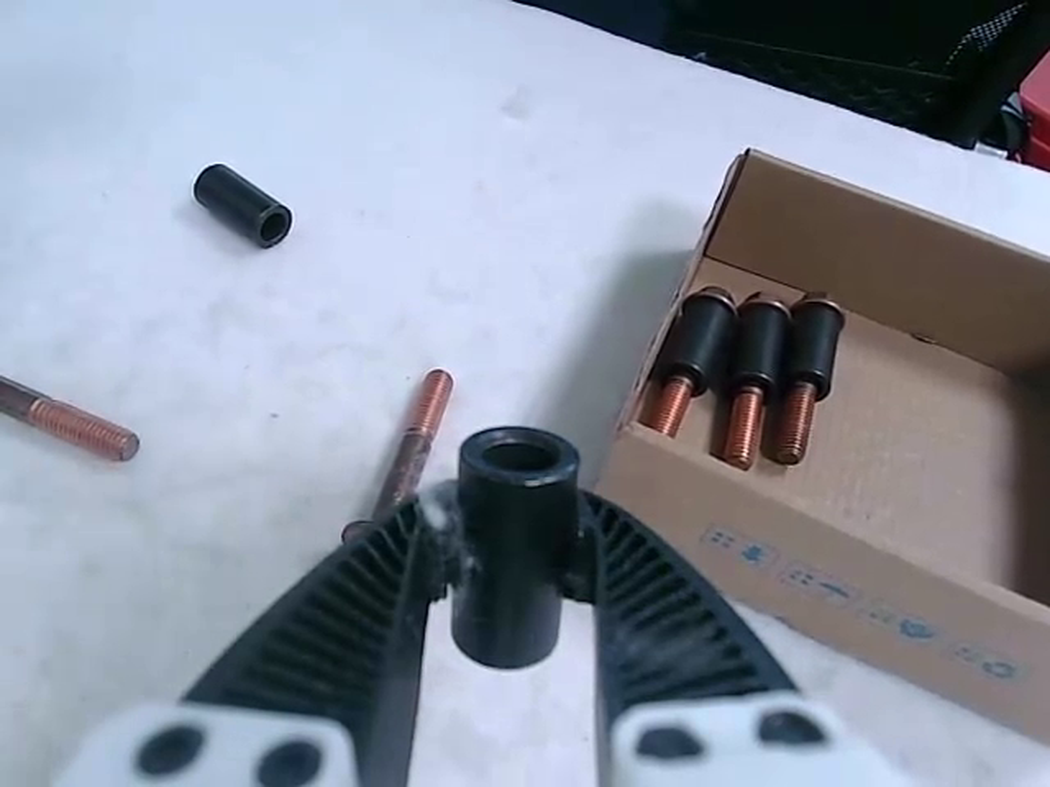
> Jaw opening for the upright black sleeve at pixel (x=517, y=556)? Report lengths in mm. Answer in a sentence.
I'd estimate 19 millimetres.
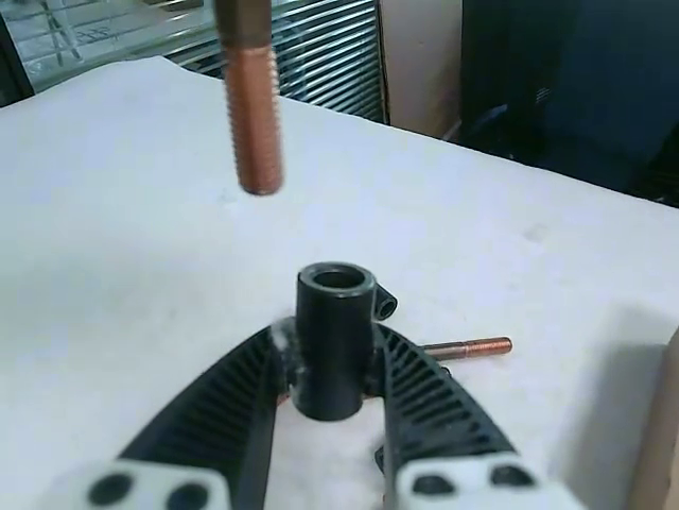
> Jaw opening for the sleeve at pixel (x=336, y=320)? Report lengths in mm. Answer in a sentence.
I'd estimate 19 millimetres.
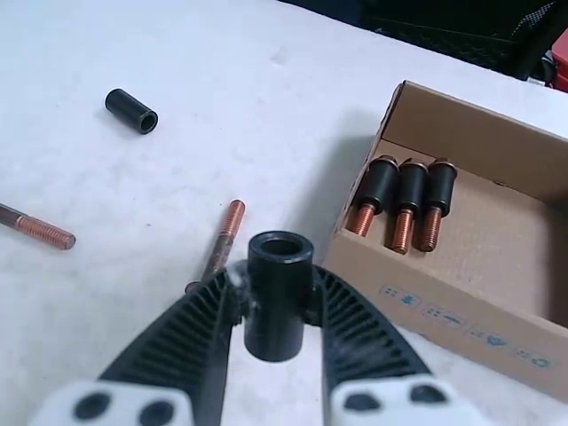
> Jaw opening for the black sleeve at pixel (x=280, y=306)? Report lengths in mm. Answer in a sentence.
I'd estimate 19 millimetres.
